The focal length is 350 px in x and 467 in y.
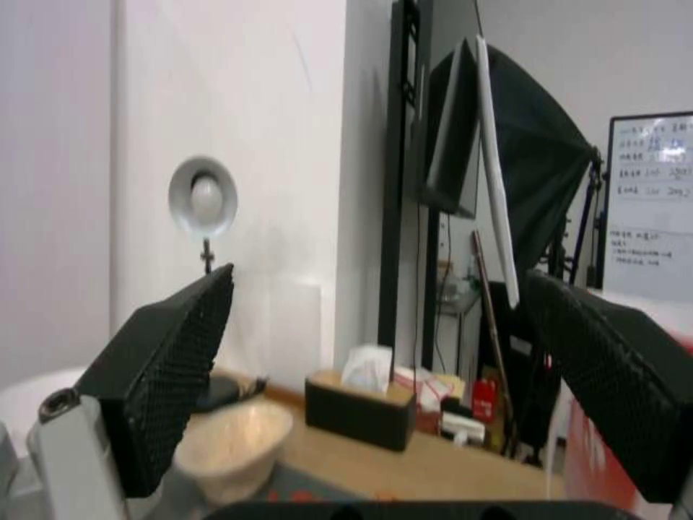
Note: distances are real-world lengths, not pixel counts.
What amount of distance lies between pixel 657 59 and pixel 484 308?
4.986 ft

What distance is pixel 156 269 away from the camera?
3.822ft

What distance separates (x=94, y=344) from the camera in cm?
120.1

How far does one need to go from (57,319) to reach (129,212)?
336 millimetres

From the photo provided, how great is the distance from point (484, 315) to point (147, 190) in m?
2.321

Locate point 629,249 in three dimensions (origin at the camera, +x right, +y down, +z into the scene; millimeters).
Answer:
(1639, -47, 2003)

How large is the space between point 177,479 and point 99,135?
1.005 m

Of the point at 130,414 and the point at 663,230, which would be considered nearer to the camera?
the point at 130,414

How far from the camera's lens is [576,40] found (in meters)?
2.204

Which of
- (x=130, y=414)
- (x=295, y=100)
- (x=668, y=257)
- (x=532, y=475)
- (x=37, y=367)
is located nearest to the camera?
(x=130, y=414)

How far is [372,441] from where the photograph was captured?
2.367 feet

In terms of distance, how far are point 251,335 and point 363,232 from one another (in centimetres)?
38.9

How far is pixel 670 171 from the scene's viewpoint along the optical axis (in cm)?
191.8

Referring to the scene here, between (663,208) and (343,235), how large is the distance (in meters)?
2.072

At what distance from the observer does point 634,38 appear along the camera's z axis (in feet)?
6.790

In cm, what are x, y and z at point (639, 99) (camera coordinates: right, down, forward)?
(174.6, -72.3, 206.4)

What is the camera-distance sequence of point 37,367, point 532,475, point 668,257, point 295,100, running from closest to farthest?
point 532,475 → point 295,100 → point 37,367 → point 668,257

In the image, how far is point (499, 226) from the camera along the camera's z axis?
1.153 metres

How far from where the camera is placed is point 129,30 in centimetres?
118.0

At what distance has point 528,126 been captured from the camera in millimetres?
1206

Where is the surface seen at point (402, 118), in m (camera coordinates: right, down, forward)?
(0.146, -0.284, 0.927)

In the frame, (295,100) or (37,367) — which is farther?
(37,367)

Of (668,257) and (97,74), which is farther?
(668,257)
